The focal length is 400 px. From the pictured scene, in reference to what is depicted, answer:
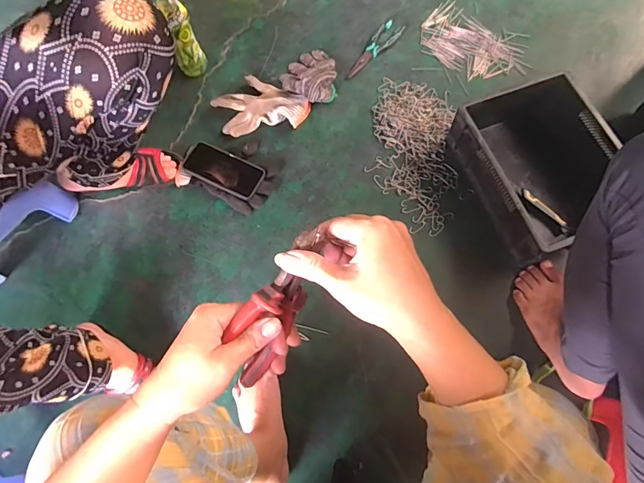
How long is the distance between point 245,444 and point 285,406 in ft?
0.609

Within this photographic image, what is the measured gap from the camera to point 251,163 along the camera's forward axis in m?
0.899

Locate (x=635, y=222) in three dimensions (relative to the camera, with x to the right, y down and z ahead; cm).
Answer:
(27.3, -1.6, 34.5)

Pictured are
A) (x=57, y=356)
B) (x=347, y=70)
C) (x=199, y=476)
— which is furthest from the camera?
(x=347, y=70)

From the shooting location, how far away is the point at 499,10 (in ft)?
3.389

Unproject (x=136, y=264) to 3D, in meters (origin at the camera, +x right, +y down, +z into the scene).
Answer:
(-0.390, 0.048, 0.832)

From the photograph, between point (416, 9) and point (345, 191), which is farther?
point (416, 9)

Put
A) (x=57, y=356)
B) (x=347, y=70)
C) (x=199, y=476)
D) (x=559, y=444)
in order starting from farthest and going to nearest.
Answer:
(x=347, y=70) → (x=57, y=356) → (x=199, y=476) → (x=559, y=444)

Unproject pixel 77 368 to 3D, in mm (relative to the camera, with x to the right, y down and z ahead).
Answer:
(-370, 191, 599)

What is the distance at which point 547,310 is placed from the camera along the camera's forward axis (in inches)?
28.83

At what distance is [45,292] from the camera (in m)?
0.802

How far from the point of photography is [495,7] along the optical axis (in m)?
1.035

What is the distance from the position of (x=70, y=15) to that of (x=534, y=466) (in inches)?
27.84

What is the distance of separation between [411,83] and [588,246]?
654mm

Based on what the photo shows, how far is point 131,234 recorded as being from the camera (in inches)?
33.41

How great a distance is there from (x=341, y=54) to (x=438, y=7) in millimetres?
297

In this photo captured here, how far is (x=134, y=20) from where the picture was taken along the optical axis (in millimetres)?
540

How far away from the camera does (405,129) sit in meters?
0.900

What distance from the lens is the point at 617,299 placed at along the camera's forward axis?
398mm

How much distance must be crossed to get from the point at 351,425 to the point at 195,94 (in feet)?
2.701

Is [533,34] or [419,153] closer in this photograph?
[419,153]

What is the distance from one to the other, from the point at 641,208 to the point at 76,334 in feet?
2.452

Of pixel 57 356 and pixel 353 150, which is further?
pixel 353 150
